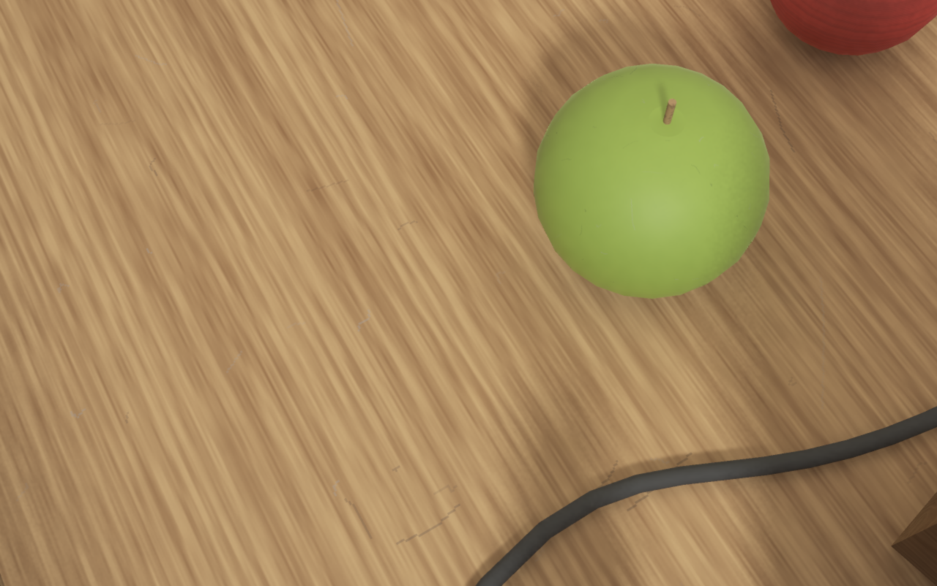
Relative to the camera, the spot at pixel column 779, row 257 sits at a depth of 37.0 cm.
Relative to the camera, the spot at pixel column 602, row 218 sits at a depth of 31.1 cm.
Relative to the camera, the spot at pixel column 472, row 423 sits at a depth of 34.6 cm.
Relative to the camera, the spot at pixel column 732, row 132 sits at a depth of 31.2 cm.
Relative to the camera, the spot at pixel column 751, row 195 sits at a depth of 31.4 cm.
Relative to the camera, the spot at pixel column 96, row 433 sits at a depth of 34.7 cm.
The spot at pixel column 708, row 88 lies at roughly 31.9 cm from the camera.
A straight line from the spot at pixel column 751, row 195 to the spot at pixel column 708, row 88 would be 3.8 cm long.
